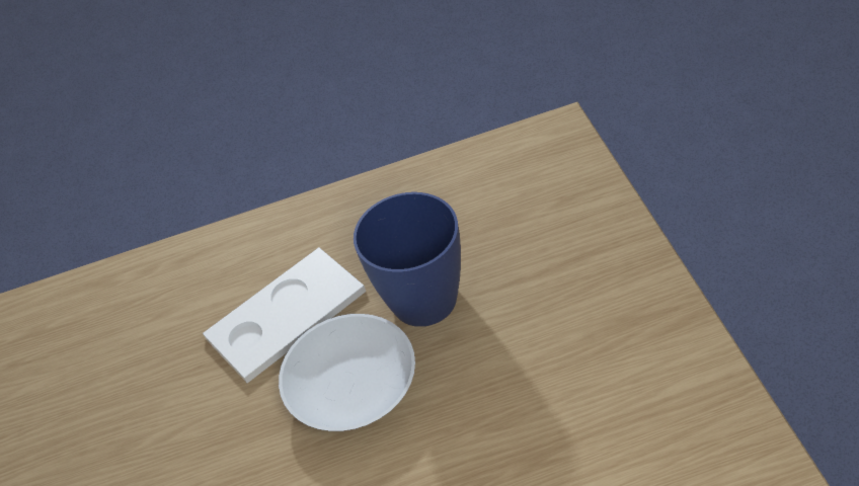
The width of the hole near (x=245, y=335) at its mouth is 33 mm.
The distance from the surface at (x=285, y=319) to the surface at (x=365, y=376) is 106 mm.
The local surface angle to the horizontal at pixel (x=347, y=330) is 44 degrees.
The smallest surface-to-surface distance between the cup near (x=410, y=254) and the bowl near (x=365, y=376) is 11 mm.
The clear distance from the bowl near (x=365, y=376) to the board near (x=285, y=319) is 20 mm.
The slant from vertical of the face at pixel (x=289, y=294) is 90 degrees.
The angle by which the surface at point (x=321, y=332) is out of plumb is 38 degrees.
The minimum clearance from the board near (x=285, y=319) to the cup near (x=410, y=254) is 26 mm.
